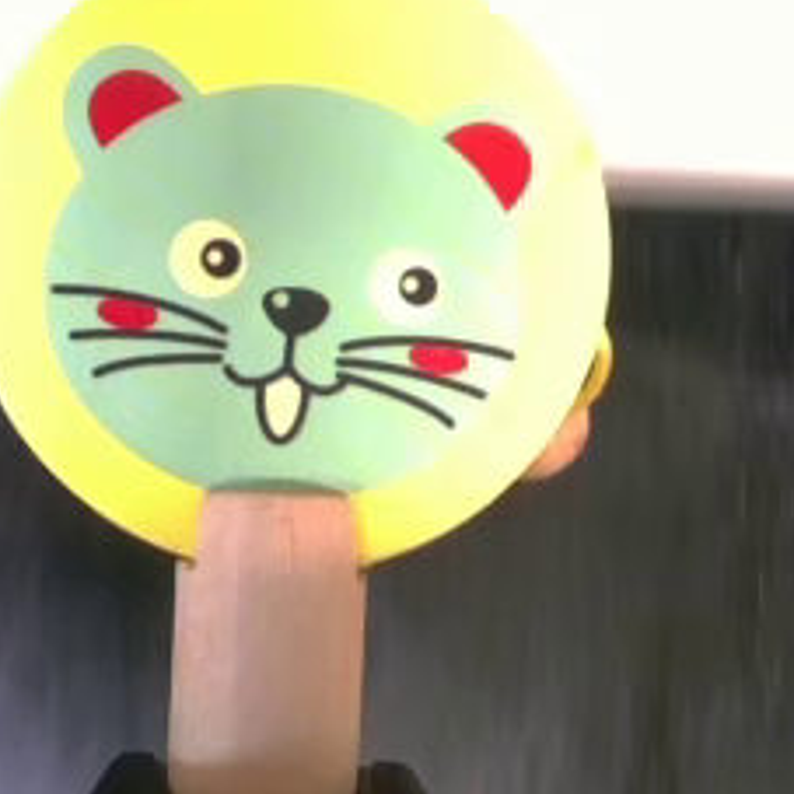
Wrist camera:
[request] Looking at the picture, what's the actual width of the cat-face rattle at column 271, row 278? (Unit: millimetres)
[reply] 50 millimetres.
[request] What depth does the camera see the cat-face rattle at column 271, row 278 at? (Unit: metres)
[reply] 0.087 metres.
